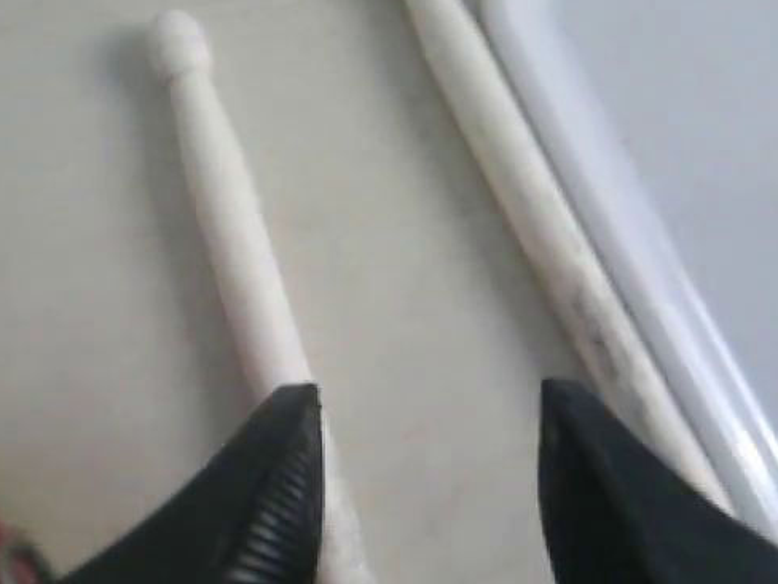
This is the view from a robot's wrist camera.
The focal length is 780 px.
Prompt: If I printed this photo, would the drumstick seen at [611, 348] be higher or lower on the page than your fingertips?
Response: higher

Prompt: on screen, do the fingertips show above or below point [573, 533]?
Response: above

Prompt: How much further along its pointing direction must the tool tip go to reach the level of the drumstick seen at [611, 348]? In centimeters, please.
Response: 5.8

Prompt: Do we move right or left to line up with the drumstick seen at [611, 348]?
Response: right

